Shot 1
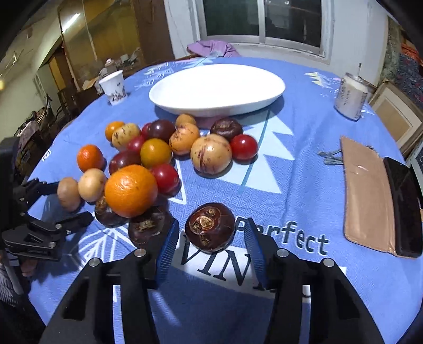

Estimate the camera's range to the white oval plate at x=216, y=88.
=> 30.0 cm
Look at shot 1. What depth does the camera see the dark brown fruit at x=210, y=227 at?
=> 11.7 cm
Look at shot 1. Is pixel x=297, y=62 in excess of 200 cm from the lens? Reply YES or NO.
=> NO
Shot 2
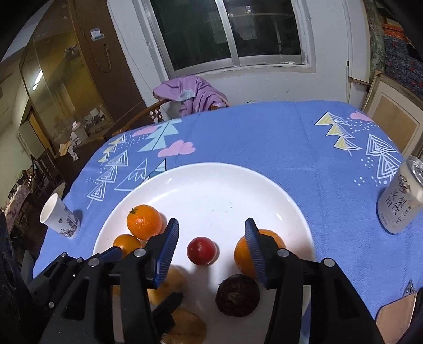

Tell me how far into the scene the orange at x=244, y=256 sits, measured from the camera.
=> 12.3 cm
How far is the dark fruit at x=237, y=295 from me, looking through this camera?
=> 11.0 cm
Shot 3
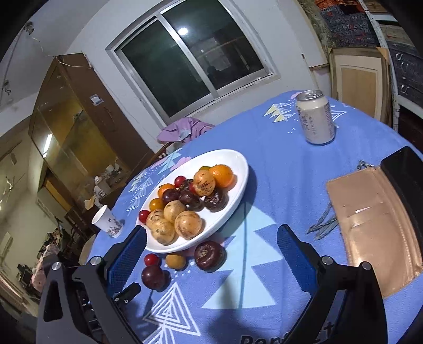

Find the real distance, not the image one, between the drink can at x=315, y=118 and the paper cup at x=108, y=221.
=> 53.8 cm
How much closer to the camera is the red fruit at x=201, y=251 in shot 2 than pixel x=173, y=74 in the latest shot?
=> 110.1 cm
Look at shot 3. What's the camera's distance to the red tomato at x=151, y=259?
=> 23.6 cm
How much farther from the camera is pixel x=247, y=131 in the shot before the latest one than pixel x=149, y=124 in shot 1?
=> 10.2 cm
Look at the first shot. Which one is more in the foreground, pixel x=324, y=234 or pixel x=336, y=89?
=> pixel x=324, y=234
